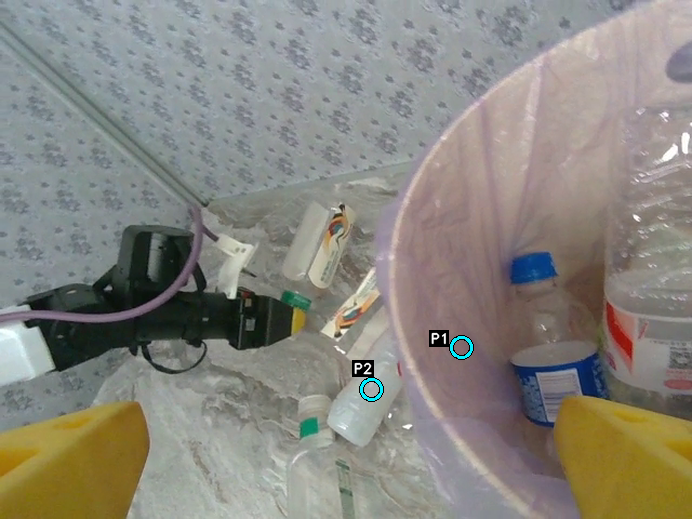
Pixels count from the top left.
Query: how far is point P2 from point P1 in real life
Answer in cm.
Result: 23.7 centimetres
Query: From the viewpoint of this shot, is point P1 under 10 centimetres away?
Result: No
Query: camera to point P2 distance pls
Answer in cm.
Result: 44.4 centimetres
